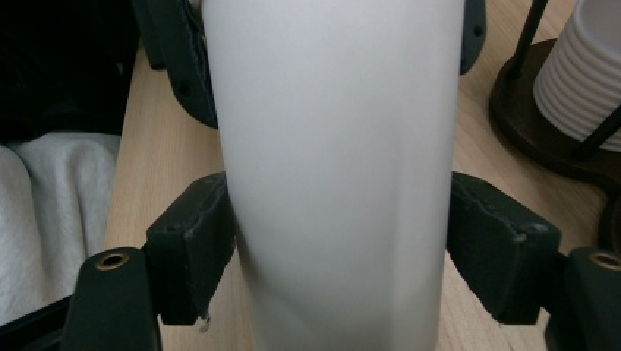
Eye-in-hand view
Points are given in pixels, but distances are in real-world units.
1. What is the distance between the spot at column 596, row 68 and the spot at column 503, row 157, measured point to point? Use a full sentence.
The distance separating the spot at column 596, row 68 and the spot at column 503, row 157 is roughly 0.059 metres.
2. Which one is farther, camera-wise: the spot at column 503, row 157 or the spot at column 68, row 168? Use a full sentence.
Of the spot at column 503, row 157 and the spot at column 68, row 168, the one with the larger depth is the spot at column 68, row 168.
3. Please report the distance between the lens and the spot at column 65, row 158. Use a full sentence.
Looking through the camera, the spot at column 65, row 158 is about 0.244 metres away.
4. Is the spot at column 43, row 100 nearer than 0.5 metres to the camera or not? (Y/N)
Y
5. distance from the spot at column 65, row 158 to the spot at column 399, row 171? Use a full sentence.
The 3D distance between the spot at column 65, row 158 and the spot at column 399, row 171 comes to 0.275 metres.
6. Please give distance of the spot at column 43, row 100 from the spot at column 68, row 168. Use a full sentence.
The real-world distance between the spot at column 43, row 100 and the spot at column 68, row 168 is approximately 0.076 metres.
7. What's the range from the camera to the spot at column 596, row 68? Use a full sentence.
The spot at column 596, row 68 appears at a camera distance of 0.141 metres.
8. Determine whether the spot at column 399, row 171 is positioned farther from the camera than the spot at column 569, row 38. (Y/N)
N
